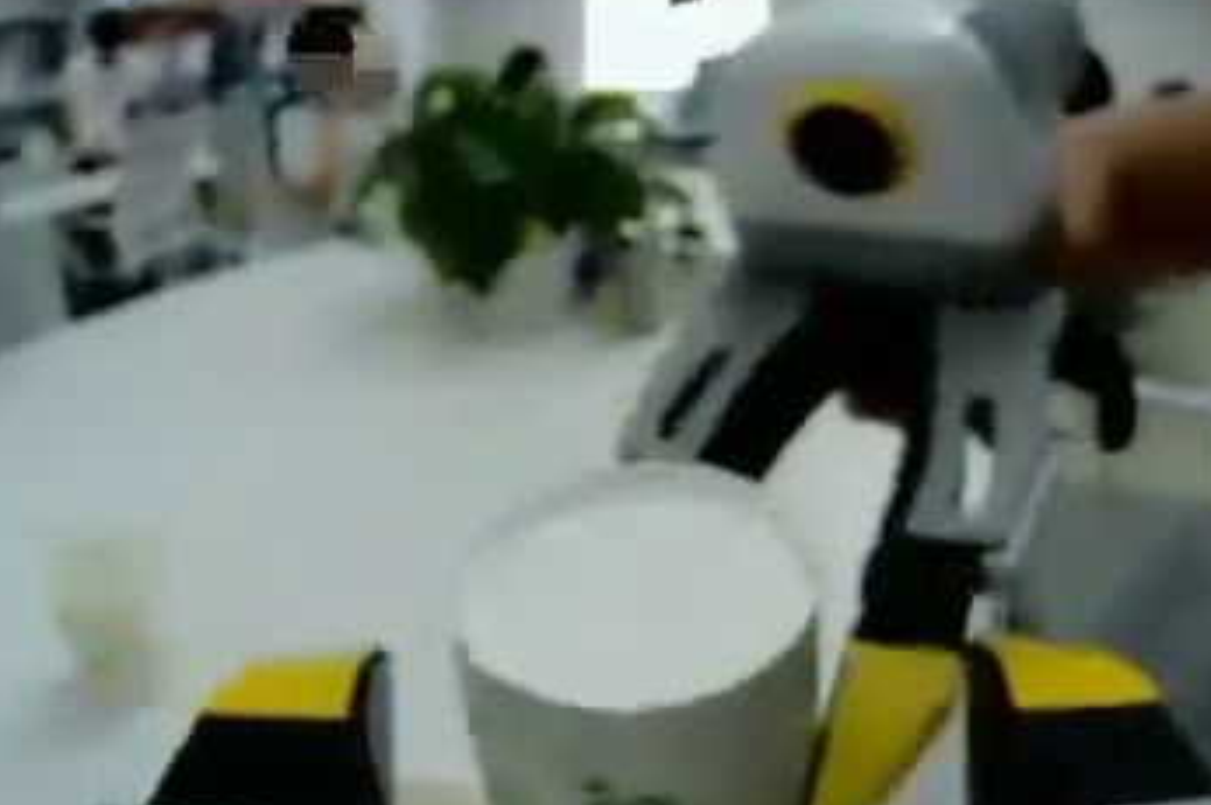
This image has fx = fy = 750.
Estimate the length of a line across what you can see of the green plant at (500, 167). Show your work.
True size ≈ 30.9 cm
Endpoints: (395, 205), (642, 116)
Size in the image = √((642 − 395)² + (205 − 116)²) = 263 px
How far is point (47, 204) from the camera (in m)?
2.111
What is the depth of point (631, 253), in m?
0.851
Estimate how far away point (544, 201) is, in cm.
80.9
